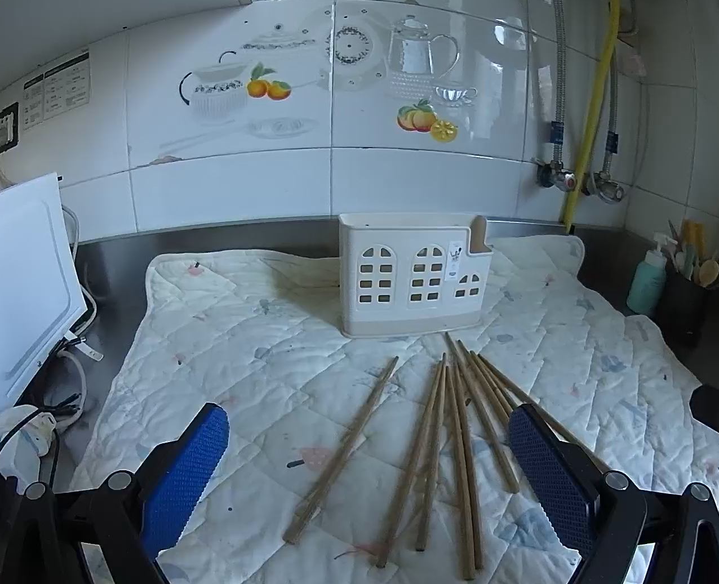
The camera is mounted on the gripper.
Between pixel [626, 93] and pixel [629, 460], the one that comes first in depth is pixel [629, 460].
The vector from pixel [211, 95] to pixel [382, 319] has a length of 0.410 meters.
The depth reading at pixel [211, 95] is 0.422 meters.
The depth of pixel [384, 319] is 0.425 meters.
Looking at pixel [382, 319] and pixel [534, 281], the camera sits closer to pixel [382, 319].
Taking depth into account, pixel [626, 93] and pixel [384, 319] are 0.709 meters apart.
